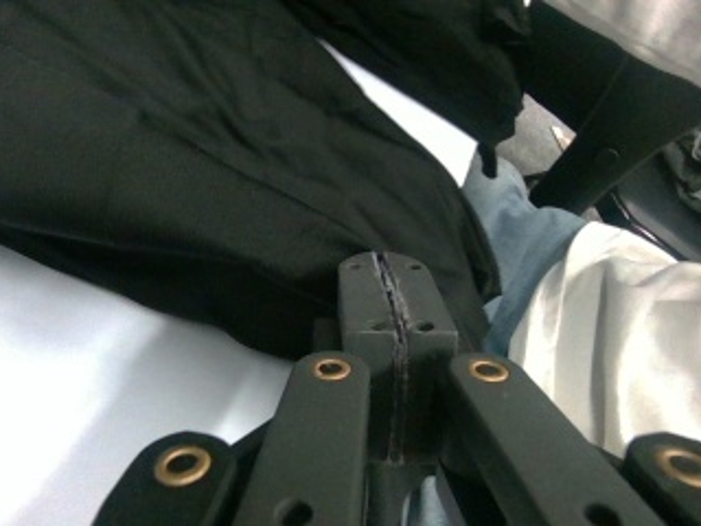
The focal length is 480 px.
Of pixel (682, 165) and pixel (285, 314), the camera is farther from pixel (682, 165).
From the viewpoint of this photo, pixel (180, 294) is fourteen centimetres away.
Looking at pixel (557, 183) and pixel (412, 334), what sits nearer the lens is pixel (412, 334).
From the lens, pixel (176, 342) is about fourteen centimetres away.
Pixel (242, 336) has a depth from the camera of fifteen centimetres.
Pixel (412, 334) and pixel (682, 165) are one hundred eleven centimetres apart.
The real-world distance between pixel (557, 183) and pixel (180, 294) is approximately fifty centimetres.
